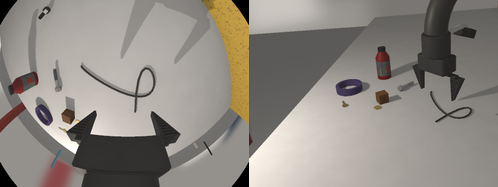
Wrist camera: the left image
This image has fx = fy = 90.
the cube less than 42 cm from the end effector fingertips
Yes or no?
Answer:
yes
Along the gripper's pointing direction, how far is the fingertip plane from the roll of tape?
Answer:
about 4.8 cm
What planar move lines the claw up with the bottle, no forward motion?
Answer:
30.7 cm to the left; 6.6 cm up
